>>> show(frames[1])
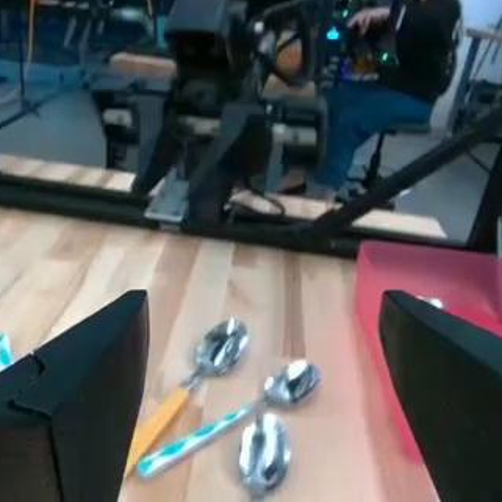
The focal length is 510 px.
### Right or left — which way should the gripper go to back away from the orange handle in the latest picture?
right

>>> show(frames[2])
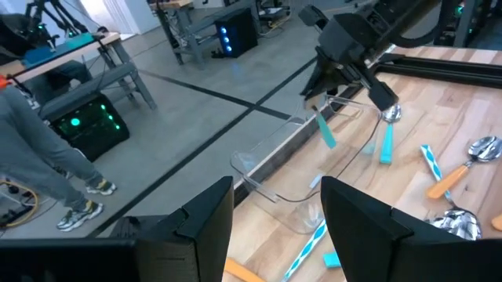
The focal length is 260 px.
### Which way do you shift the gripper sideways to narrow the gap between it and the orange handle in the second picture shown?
right

